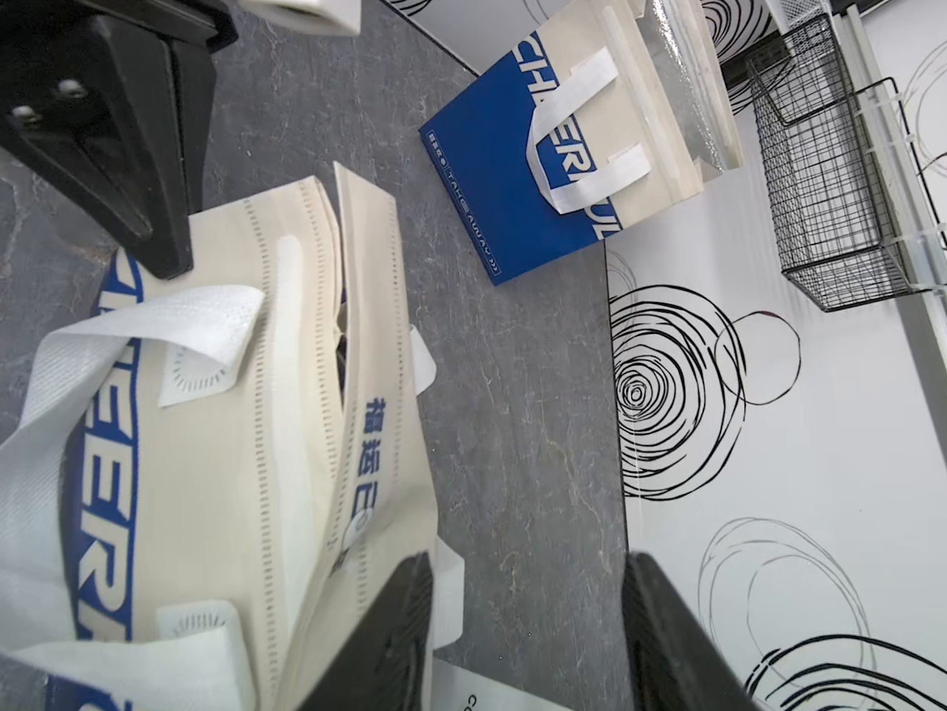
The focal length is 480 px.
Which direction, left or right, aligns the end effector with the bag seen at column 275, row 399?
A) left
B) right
A
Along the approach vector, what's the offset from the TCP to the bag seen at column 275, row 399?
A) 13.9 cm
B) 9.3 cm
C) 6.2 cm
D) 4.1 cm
C
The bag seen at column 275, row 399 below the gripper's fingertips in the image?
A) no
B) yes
A
